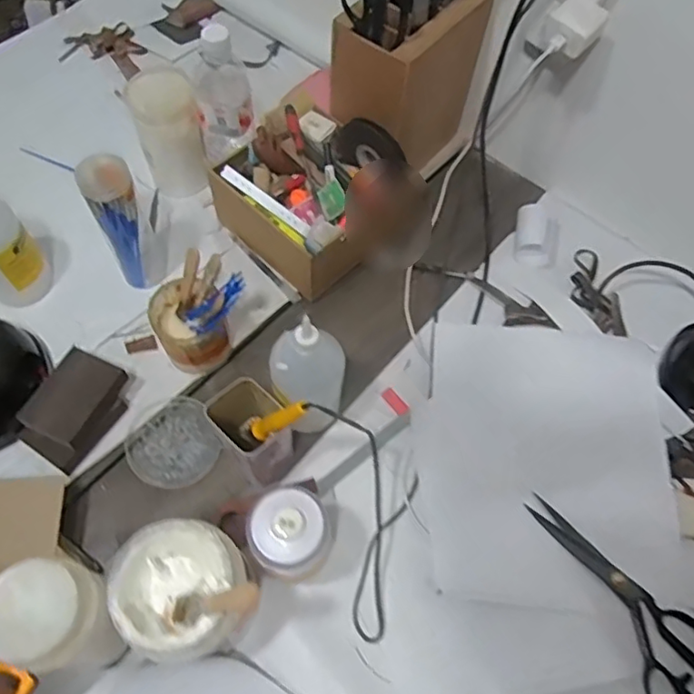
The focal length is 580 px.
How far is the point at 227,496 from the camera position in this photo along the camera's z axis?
0.67 metres

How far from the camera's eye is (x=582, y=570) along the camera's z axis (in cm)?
63.4

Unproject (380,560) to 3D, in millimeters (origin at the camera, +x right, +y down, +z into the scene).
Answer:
(36, 232, 635)

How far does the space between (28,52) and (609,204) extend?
981mm

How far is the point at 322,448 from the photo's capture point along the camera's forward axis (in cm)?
69.3

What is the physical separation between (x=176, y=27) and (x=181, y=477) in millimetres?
821

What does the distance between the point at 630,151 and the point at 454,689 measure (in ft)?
2.19

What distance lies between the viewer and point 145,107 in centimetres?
74.3

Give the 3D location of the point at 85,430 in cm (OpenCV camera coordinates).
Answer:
(-28.7, 9.1, 64.2)

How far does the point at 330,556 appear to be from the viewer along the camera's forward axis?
0.64 meters

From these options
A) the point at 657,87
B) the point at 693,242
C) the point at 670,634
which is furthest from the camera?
the point at 693,242

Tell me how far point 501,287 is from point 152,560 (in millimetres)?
550

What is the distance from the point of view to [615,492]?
0.67m

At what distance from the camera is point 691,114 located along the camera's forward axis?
67.7 centimetres

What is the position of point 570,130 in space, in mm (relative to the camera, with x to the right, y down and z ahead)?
(300, -291, 787)

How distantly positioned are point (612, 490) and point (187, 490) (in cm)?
48.7

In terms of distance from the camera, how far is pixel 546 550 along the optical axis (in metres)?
0.64

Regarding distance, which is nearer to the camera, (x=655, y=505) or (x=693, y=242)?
(x=655, y=505)

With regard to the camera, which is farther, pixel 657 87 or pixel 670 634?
pixel 657 87

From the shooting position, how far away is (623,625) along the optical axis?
0.61 m

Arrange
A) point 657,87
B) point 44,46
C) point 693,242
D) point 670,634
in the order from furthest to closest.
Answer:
point 44,46 > point 693,242 > point 657,87 > point 670,634

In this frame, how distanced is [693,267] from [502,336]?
0.968 feet
